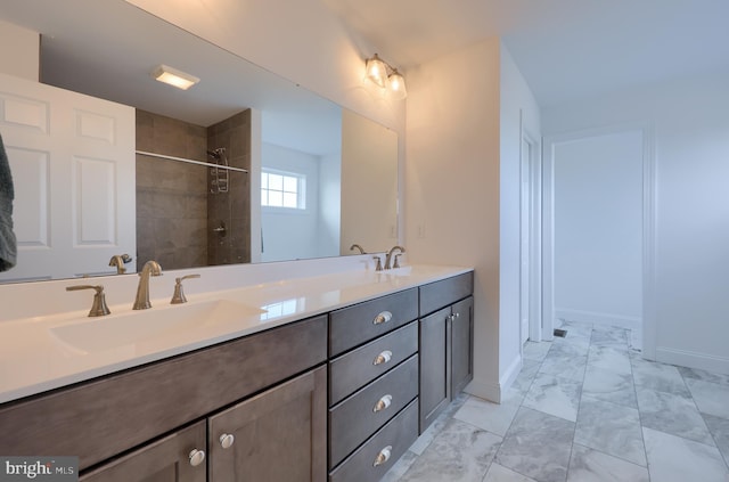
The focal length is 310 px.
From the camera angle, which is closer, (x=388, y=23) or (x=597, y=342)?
(x=388, y=23)

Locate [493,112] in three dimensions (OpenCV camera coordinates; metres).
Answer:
(0.84, -0.83, 2.01)

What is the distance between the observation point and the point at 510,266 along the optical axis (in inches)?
88.2

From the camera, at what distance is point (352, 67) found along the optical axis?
1958mm

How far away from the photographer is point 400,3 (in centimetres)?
174

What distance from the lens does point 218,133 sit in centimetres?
133

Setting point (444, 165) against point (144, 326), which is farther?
point (444, 165)

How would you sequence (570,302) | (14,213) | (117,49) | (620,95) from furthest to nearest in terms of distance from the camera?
1. (570,302)
2. (620,95)
3. (117,49)
4. (14,213)

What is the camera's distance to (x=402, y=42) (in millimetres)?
2076

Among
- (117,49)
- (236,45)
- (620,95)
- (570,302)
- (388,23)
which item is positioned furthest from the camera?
(570,302)

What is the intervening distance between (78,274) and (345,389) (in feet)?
3.10

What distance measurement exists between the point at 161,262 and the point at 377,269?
125cm

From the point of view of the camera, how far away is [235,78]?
1394 millimetres

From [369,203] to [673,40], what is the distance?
226 centimetres

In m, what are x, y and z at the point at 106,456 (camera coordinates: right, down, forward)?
(-0.50, 0.42, 0.60)

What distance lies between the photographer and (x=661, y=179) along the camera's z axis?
8.54 feet

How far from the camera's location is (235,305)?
3.57ft

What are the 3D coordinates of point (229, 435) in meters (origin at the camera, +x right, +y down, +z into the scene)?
(-0.34, 0.49, 0.79)

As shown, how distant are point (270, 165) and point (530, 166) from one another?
267 cm

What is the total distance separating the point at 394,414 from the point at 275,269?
863mm

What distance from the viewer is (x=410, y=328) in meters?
1.46

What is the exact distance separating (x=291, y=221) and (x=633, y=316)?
160 inches

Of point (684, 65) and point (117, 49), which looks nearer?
point (117, 49)
